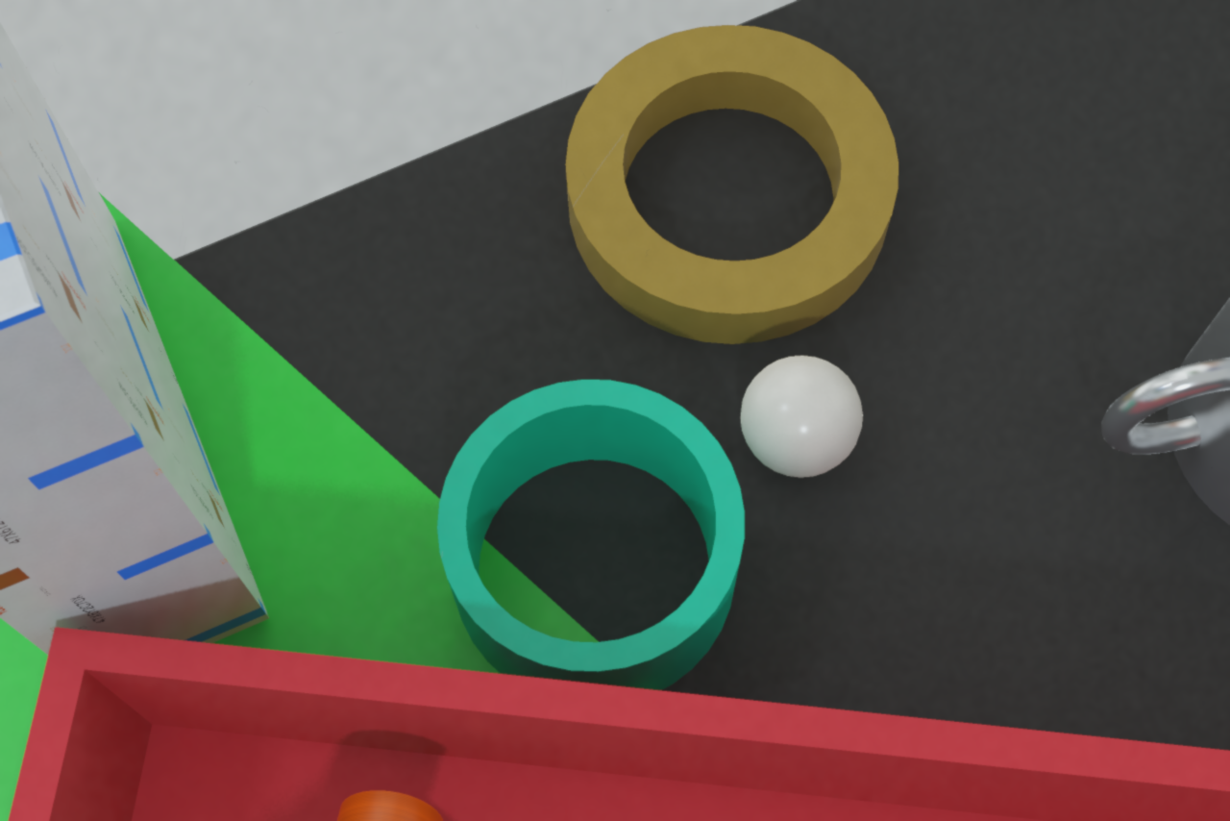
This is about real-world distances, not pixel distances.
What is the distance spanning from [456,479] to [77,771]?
0.14 meters

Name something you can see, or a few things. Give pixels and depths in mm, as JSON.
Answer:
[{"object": "ball", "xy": [801, 416], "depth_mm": 535}]

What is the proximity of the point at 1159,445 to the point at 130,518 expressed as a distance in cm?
32.1

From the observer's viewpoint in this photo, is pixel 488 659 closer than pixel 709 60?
Yes

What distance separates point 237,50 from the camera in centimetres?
139.1

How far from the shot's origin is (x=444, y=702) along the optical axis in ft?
1.52

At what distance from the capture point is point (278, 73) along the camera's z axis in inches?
54.41

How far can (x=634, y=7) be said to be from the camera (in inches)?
55.29

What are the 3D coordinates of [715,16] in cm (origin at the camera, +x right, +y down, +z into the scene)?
(8.3, -32.7, 140.0)

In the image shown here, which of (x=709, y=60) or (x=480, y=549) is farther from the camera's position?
(x=709, y=60)

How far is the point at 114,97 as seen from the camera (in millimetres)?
1374

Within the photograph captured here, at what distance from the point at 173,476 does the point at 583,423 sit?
0.14 meters

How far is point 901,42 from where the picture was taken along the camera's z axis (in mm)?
634

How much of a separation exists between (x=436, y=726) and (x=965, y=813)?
16.7cm

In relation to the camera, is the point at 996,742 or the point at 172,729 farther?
the point at 172,729

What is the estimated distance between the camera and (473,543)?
535mm

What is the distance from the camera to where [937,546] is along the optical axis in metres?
0.56

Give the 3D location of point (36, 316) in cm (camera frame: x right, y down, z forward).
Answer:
(-11.6, -1.9, 33.8)
